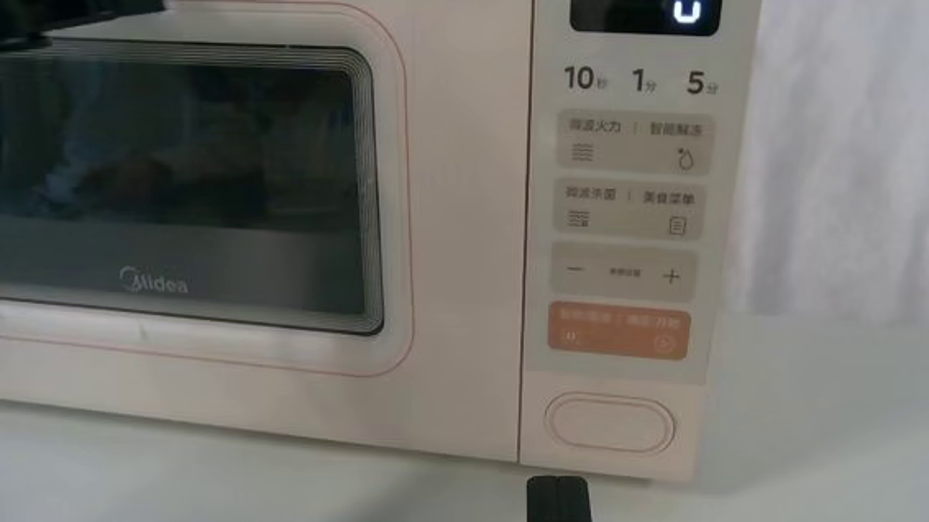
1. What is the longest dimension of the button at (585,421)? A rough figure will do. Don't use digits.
fifty-seven millimetres
